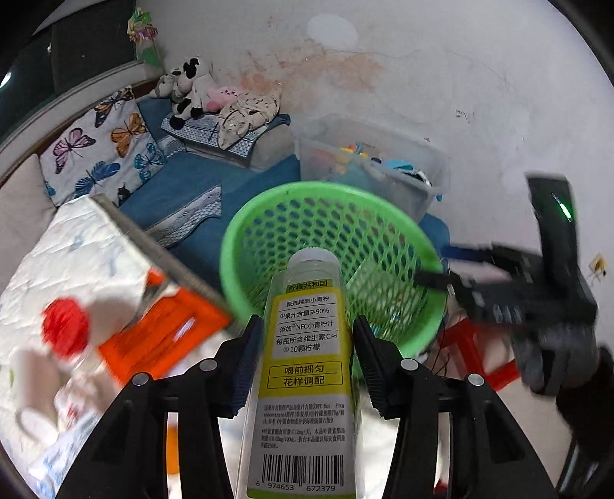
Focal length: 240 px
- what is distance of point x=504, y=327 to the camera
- I'd say 111 mm.
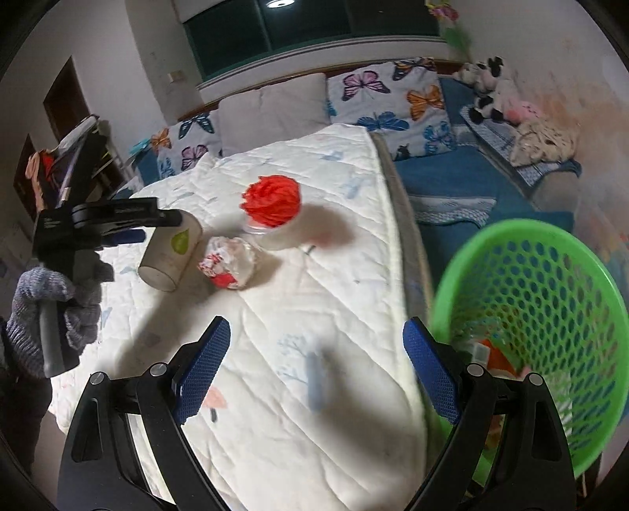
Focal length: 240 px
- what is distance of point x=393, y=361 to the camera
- I'd say 151 mm.
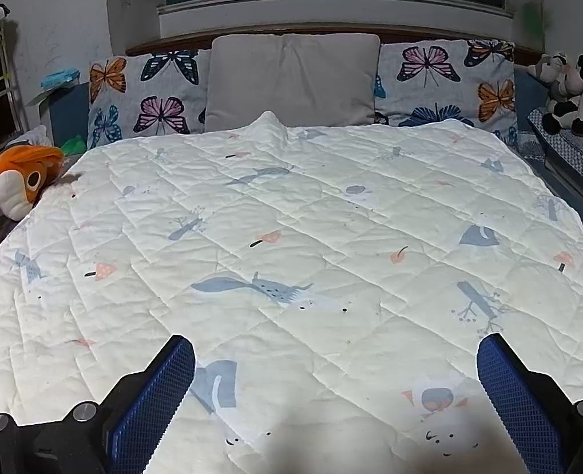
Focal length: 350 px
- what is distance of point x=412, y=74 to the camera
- I'd say 1049 mm.
